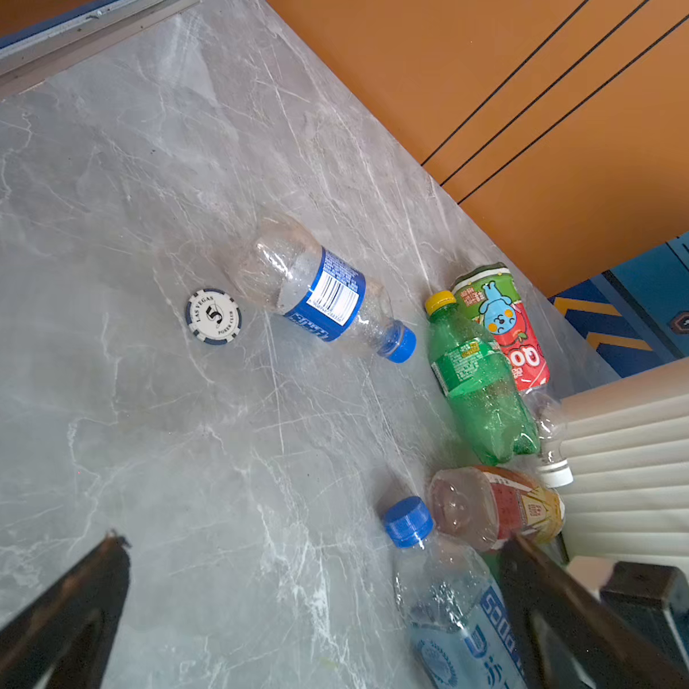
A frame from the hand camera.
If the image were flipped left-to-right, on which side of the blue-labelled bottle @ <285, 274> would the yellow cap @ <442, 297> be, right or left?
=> Left.
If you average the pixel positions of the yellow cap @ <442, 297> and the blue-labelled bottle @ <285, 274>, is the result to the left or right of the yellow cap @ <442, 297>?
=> Left.
